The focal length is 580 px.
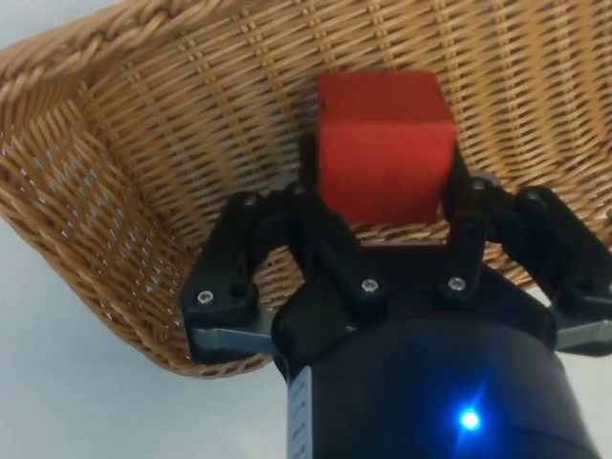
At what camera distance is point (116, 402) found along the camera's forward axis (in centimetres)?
41.9

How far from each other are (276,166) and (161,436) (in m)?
0.27

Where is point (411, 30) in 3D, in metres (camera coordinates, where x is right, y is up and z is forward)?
(0.044, 0.090, 0.250)

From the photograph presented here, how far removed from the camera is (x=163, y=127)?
0.27 meters

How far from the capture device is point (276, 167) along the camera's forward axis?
11.21 inches

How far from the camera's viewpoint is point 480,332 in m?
0.12

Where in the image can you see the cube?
(385,145)

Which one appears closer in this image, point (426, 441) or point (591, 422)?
point (426, 441)

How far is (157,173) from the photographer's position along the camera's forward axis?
0.28 metres

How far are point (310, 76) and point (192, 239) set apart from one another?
0.11m

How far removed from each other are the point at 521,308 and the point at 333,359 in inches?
1.88

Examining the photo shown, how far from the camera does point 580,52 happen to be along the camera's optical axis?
0.26 m

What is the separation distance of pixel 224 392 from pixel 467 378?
0.33 m

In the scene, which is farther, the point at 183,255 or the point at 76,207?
the point at 183,255

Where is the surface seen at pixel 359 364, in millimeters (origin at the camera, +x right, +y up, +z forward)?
(10, -25, 117)

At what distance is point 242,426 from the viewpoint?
447 mm

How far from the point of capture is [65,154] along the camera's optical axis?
25.4 centimetres
